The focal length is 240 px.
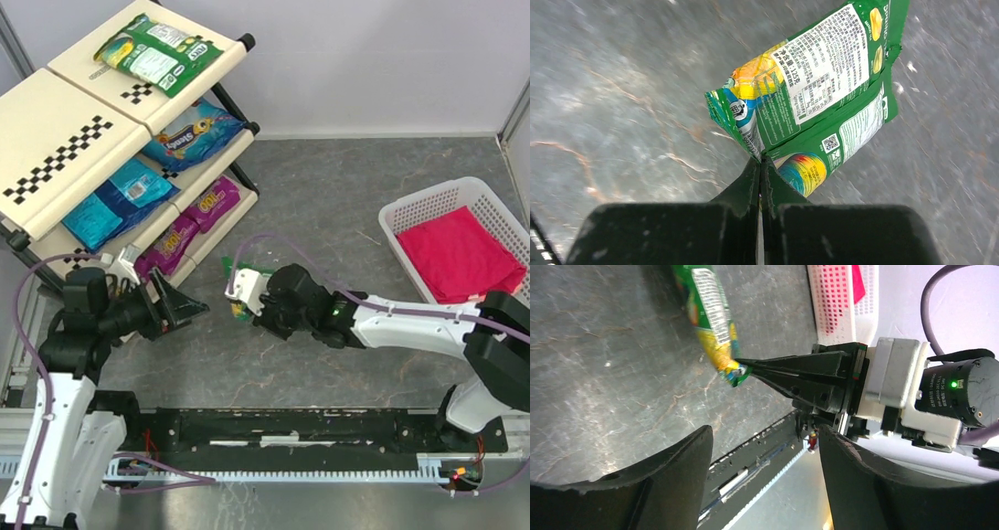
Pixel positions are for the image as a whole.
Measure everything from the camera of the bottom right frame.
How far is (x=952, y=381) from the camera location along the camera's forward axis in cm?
18.3

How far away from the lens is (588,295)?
0.655 feet

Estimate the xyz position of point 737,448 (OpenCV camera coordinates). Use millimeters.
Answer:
(-50, 84, 394)

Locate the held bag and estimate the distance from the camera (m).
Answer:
(709, 314), 0.187 m

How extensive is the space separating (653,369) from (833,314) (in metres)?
0.41

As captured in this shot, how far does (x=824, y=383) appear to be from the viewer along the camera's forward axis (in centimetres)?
21.3

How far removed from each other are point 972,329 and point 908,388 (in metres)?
0.72

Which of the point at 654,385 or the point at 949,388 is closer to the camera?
the point at 949,388

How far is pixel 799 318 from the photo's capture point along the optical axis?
516 mm

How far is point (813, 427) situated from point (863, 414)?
43.1 cm

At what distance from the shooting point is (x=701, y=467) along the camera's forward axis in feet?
0.39

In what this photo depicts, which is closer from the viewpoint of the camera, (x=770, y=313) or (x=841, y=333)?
(x=770, y=313)

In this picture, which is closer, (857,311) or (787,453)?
(787,453)

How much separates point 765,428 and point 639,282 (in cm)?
31.0

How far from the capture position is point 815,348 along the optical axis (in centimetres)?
28.2

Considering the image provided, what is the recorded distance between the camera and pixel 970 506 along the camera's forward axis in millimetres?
41

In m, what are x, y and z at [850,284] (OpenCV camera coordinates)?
(0.158, -0.221, 0.459)

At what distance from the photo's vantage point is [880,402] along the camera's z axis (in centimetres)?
14.8
